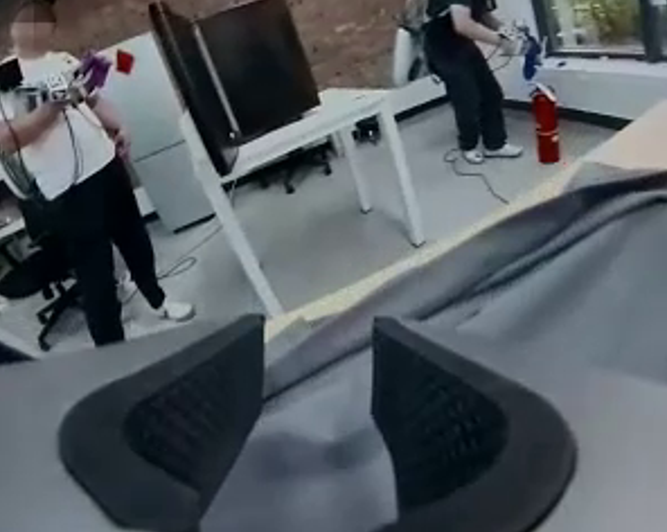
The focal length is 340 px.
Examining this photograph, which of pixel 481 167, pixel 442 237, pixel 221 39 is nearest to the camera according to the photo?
pixel 221 39

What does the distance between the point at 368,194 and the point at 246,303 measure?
1.017 meters

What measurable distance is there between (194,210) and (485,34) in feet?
7.452

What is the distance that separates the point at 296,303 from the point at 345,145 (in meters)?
0.866

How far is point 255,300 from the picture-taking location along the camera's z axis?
169.2 centimetres

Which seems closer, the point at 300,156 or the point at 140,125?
the point at 140,125

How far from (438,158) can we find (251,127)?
5.007 feet

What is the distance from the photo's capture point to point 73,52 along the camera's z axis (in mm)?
2011

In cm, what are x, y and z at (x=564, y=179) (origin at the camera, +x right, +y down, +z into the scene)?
(32.8, -10.3, 41.9)

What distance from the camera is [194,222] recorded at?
101.47 inches

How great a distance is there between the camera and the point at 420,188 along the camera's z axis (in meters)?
2.003

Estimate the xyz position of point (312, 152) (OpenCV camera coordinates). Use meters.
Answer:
(-0.188, -0.989, 2.858)

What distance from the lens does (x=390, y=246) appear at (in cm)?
167.4

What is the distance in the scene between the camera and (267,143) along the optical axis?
1.084 meters

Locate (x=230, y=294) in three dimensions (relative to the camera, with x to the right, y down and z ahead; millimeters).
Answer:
(-530, 160, 1781)

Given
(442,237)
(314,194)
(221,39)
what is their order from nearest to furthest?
(221,39) → (442,237) → (314,194)

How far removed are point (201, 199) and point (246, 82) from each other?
1.554 metres

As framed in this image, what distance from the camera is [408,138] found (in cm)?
265.5

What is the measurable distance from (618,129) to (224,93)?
2.336 meters

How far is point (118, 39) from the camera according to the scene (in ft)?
6.773

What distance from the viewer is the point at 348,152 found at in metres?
1.772

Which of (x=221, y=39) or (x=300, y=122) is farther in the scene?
(x=300, y=122)

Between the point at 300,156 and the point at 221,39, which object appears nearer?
the point at 221,39
